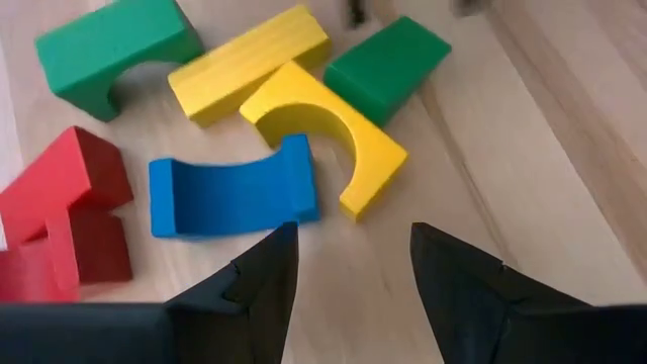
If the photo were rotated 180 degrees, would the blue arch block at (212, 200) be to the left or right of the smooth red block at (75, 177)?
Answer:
Left.
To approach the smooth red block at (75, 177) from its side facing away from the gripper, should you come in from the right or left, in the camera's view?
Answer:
Left.
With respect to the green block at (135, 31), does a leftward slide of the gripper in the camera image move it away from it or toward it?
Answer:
Toward it.
